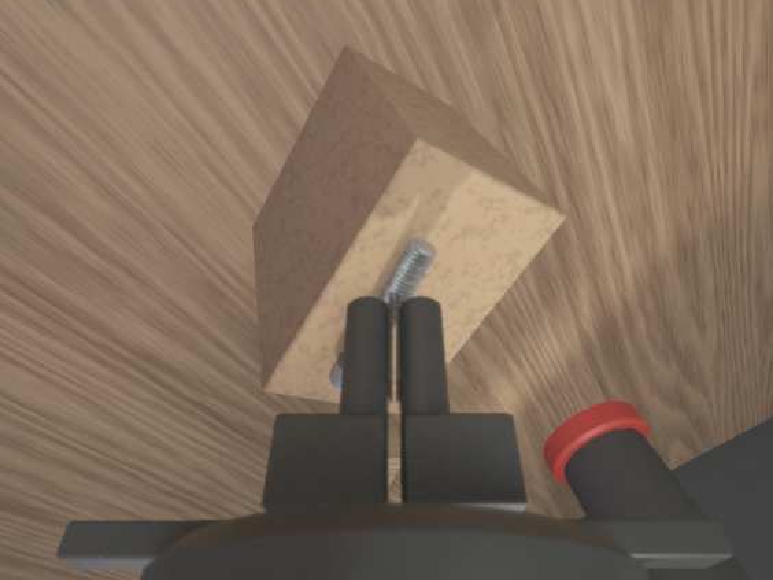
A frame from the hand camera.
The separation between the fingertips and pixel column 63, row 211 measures 6.3 in.
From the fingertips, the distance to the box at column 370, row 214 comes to 1.0 in.
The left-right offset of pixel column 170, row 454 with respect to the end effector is 5.4 in left.
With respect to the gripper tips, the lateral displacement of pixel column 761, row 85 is 7.7 in right.
